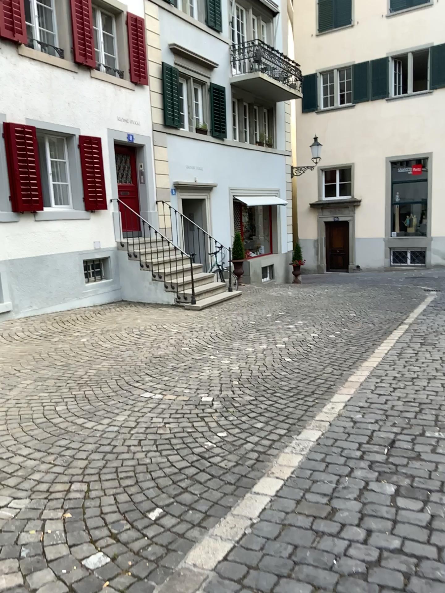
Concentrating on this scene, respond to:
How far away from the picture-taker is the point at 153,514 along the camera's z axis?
2.43 metres

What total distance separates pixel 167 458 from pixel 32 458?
32.4 inches

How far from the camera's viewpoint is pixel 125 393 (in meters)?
4.29

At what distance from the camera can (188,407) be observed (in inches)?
156

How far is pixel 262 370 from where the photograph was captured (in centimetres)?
496

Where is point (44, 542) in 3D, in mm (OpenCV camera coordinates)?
(-801, 1104, 2199)

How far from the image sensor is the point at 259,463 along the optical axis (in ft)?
9.78

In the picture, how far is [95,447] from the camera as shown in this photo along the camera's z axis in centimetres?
322

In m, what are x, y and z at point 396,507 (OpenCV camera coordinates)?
(0.85, 1.05, 2.42)

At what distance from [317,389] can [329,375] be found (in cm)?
43

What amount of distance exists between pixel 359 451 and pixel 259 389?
1433 mm

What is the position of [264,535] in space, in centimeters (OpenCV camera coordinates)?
(19, 109, 224)

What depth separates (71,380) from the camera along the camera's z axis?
15.2 ft

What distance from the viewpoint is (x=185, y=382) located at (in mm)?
4629

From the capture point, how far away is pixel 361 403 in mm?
3953

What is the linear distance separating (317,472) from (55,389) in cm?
256

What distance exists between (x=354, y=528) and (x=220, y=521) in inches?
24.7
